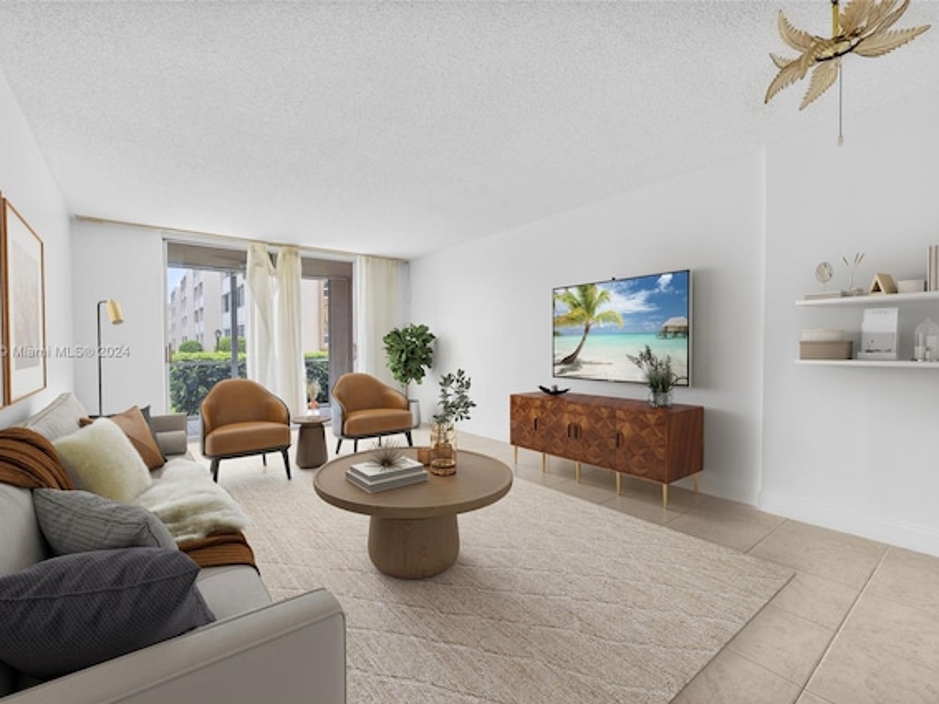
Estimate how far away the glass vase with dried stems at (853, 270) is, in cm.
277.1
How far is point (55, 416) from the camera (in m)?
2.20
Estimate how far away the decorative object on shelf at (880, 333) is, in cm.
256.4
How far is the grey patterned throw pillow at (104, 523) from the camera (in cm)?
121.3
